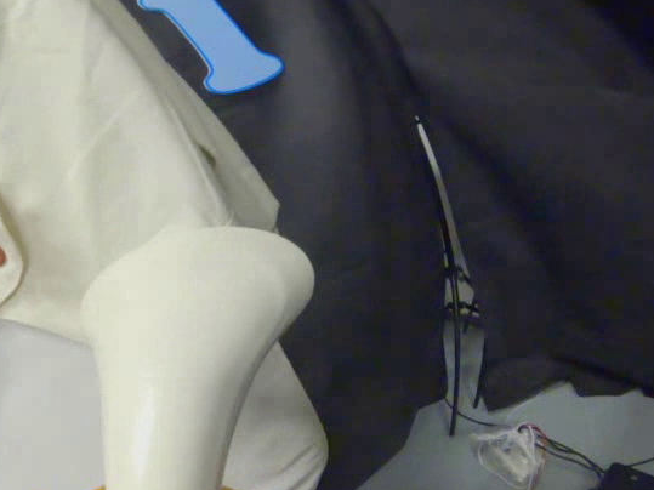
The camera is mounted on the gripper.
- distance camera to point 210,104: 0.605 m
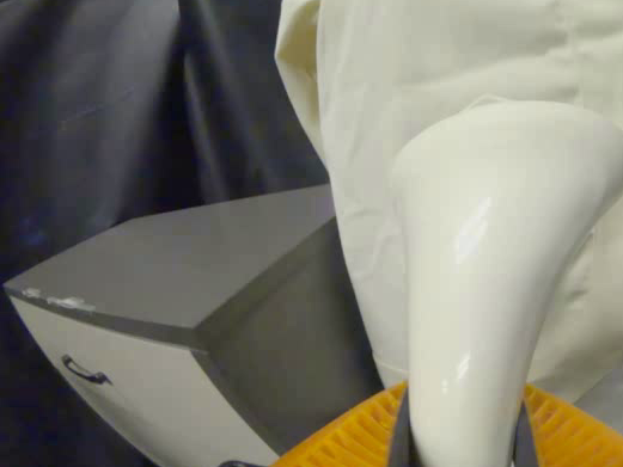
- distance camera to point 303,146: 0.673 m
